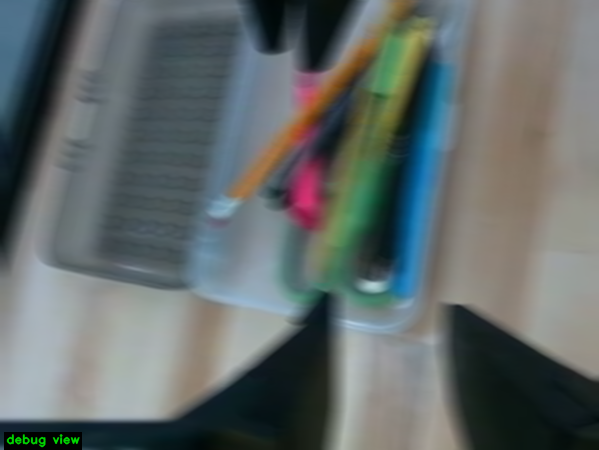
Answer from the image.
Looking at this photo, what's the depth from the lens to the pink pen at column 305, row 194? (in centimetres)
28.5 centimetres
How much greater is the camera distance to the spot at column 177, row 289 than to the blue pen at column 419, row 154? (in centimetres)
5.8 centimetres
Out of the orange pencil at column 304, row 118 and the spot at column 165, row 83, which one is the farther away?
the spot at column 165, row 83
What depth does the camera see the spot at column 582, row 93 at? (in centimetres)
25.1 centimetres
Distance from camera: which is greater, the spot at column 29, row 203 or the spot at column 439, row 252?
the spot at column 29, row 203
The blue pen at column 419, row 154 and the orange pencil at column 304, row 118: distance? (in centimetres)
7.2 centimetres
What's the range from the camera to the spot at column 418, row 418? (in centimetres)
25.0 centimetres
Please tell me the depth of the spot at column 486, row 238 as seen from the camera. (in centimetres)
25.7 centimetres
